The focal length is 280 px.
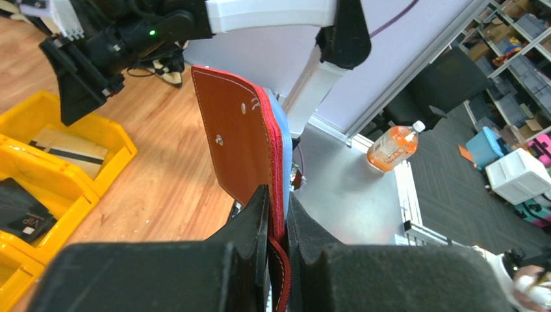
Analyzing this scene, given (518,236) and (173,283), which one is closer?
(173,283)

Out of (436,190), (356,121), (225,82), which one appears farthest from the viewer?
(436,190)

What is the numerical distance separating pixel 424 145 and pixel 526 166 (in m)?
1.005

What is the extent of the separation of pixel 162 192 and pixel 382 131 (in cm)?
234.8

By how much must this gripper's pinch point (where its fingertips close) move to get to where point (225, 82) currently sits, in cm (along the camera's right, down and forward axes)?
(-2.9, -6.1, 0.5)

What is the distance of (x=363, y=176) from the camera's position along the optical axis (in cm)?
90.1

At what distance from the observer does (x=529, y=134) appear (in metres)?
3.625

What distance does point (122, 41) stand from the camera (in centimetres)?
38.6

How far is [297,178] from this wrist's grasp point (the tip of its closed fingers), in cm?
60.2

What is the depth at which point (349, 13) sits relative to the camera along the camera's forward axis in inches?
15.12

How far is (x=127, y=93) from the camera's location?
2.165 ft

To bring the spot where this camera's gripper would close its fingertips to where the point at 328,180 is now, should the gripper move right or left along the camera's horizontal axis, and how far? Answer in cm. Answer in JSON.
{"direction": "right", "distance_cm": 13.9}

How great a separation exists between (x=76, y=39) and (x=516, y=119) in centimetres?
498.3

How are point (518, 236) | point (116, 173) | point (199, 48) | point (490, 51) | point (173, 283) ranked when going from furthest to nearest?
point (490, 51) → point (518, 236) → point (199, 48) → point (116, 173) → point (173, 283)

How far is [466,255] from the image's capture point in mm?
34

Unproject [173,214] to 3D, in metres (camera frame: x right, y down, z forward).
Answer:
(-0.207, 0.108, 0.543)

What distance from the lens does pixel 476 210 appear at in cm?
287.3

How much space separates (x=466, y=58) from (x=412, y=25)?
6.871 feet

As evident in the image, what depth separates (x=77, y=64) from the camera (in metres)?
0.382

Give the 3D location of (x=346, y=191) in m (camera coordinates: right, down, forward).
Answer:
(0.193, 0.095, 0.818)

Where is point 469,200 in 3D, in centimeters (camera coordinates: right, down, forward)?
(199.5, 43.8, 293.2)

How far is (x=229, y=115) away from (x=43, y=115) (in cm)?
53.4

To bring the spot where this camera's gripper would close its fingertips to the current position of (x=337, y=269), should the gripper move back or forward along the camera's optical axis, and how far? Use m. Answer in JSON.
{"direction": "back", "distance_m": 0.116}

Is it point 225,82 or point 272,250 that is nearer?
point 272,250

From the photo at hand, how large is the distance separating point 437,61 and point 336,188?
235.5 cm

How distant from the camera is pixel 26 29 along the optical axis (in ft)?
2.074

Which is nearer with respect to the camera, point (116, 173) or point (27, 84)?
point (116, 173)
